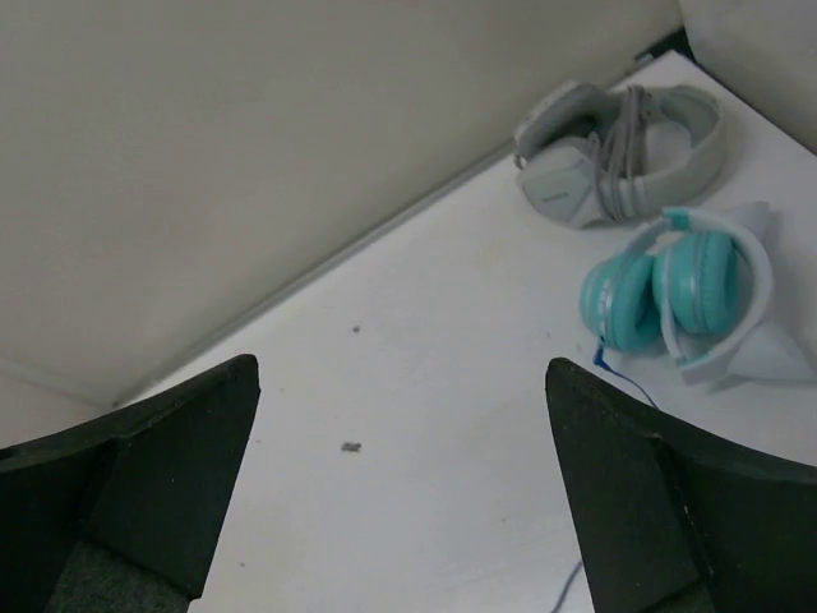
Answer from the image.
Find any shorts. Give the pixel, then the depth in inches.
no shorts in this image
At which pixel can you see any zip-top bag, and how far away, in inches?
not visible
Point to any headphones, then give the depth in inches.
(674, 289), 15.3 inches
